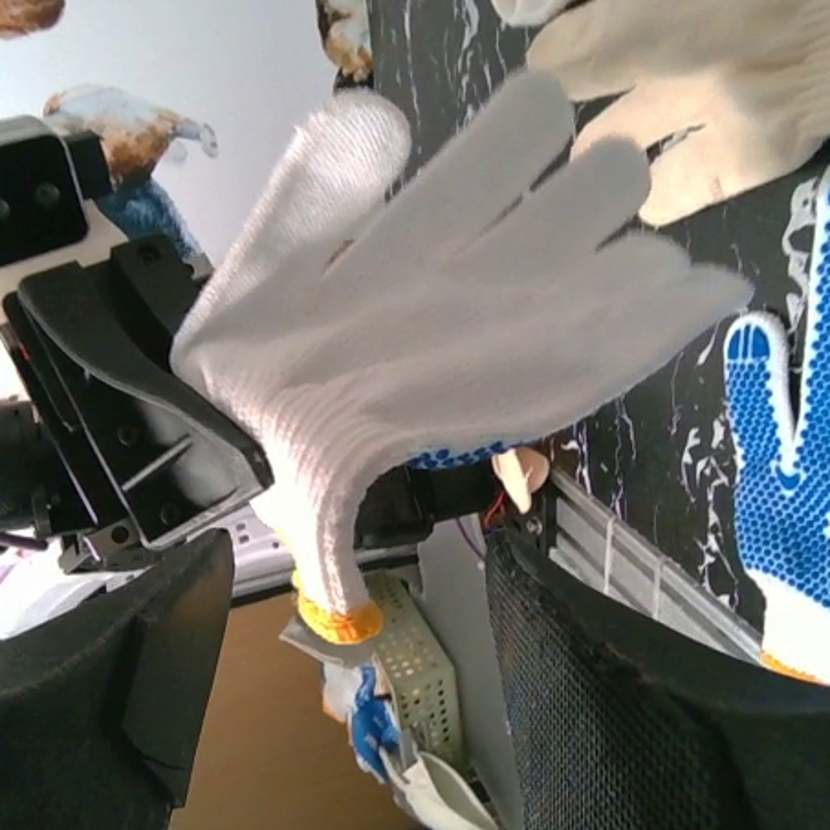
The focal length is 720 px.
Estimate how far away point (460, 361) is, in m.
0.17
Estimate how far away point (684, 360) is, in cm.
34.5
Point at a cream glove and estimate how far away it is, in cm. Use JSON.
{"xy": [477, 321], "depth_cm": 17.5}
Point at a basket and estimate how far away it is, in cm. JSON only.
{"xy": [416, 669], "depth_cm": 87.1}
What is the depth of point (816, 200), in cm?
25.4
